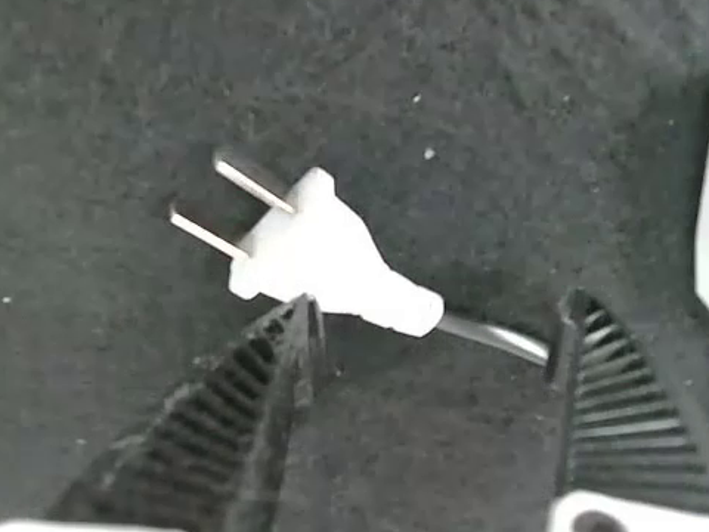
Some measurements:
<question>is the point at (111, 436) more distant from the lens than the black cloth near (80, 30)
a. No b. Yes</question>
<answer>b. Yes</answer>
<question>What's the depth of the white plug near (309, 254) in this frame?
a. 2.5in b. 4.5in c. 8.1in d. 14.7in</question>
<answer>b. 4.5in</answer>
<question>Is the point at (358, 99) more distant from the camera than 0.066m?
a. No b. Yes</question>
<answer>b. Yes</answer>
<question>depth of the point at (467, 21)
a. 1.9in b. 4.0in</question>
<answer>b. 4.0in</answer>
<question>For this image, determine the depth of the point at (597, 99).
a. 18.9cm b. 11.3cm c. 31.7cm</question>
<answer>b. 11.3cm</answer>
